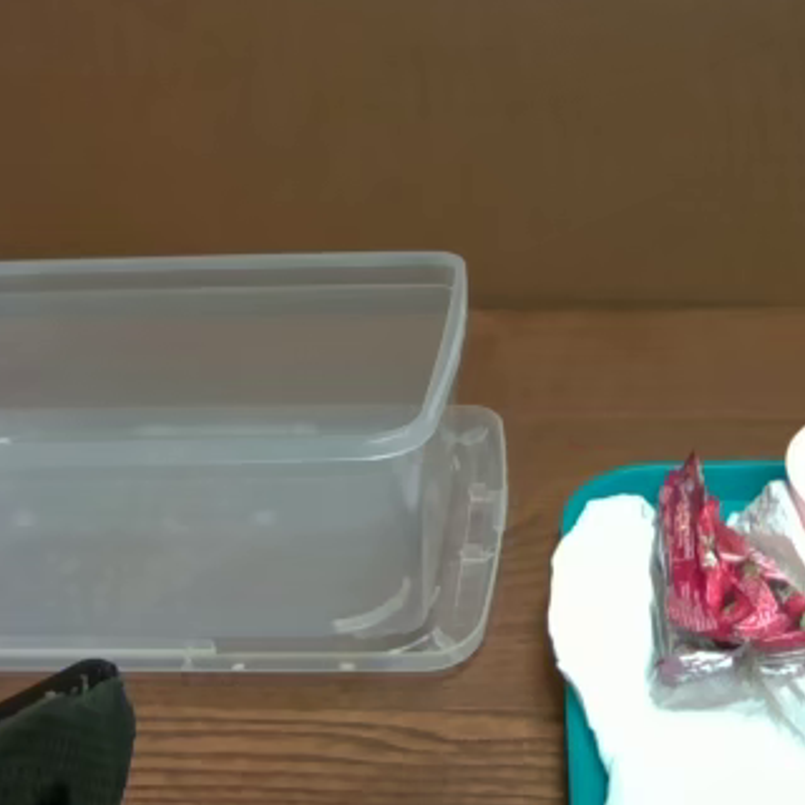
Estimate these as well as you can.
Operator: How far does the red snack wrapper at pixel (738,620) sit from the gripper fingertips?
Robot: about 219mm
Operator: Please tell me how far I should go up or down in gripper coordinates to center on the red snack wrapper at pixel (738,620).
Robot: 124mm down
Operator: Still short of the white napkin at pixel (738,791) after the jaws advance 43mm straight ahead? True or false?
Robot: true
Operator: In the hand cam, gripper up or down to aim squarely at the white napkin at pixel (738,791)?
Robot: down
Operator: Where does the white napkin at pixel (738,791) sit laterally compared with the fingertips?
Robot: 66mm right
